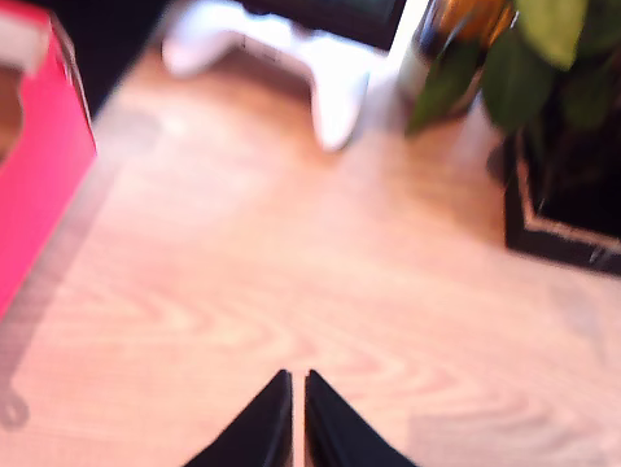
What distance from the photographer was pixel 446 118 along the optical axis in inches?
18.80

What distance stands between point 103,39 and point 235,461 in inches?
17.21

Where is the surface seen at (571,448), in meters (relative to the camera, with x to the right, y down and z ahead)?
(0.154, 0.127, 0.351)

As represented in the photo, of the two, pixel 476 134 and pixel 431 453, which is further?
pixel 476 134

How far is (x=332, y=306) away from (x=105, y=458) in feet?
0.524

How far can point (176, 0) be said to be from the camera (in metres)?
0.494

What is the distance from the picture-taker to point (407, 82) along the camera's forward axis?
469 millimetres

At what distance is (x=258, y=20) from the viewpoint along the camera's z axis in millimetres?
434

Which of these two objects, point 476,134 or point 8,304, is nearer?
point 8,304

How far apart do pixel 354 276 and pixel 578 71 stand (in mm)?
176

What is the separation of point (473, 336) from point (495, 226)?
0.090 m

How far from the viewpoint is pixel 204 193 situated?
408 mm

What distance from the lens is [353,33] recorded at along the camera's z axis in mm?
335

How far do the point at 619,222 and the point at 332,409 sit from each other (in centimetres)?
38.8

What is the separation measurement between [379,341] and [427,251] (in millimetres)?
78

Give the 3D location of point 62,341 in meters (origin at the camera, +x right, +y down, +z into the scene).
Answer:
(-0.146, 0.064, 0.341)

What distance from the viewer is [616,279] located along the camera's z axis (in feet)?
1.374

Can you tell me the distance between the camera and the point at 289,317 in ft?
1.212

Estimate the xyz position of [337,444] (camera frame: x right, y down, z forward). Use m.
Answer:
(0.004, 0.034, 0.094)

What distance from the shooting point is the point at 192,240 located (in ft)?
1.273

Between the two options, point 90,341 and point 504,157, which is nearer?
point 90,341
